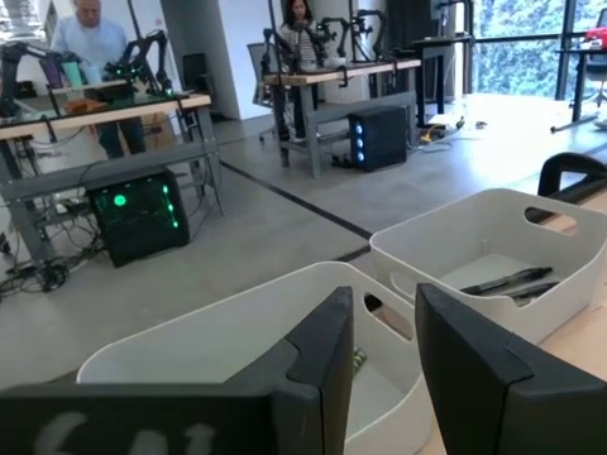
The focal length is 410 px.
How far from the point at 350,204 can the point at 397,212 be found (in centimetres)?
38.9

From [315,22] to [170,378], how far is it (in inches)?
153.56

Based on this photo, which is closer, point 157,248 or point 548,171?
point 548,171

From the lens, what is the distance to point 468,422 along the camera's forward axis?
70 millimetres

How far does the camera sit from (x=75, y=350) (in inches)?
72.50

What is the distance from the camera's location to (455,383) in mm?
75

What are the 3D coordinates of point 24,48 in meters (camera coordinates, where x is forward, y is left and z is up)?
(2.552, 1.615, 1.043)

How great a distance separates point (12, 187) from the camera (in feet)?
7.672

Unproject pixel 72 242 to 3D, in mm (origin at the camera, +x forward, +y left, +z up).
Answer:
(2764, 1466, -94)

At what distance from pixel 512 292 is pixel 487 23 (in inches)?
217.57

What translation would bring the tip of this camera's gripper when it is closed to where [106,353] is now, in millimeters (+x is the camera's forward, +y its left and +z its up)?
(161, 144, -59)

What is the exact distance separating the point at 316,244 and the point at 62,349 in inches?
52.62

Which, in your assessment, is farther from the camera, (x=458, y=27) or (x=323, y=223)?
(x=458, y=27)

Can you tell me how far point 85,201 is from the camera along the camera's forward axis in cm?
253.2

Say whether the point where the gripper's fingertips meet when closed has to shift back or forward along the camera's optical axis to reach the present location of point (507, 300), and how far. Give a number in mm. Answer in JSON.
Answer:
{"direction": "forward", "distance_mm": 157}

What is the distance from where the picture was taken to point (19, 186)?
92.55 inches

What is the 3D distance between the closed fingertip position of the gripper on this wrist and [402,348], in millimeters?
200

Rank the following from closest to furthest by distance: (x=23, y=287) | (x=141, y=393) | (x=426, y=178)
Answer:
(x=141, y=393) < (x=23, y=287) < (x=426, y=178)

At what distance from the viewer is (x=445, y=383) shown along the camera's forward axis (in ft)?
0.262

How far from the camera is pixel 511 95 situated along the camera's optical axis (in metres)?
4.940

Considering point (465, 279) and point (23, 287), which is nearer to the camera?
point (465, 279)

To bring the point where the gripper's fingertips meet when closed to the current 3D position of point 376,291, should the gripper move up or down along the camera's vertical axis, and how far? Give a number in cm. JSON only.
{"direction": "down", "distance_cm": 2.7}

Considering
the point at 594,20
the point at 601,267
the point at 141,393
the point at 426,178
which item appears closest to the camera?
the point at 141,393

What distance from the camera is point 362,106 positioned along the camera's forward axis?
3592 mm

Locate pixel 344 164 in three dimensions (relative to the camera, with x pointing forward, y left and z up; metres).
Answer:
(3.828, -0.393, 0.585)

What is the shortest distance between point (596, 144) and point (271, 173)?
2.997 m

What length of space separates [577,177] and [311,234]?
1999 millimetres
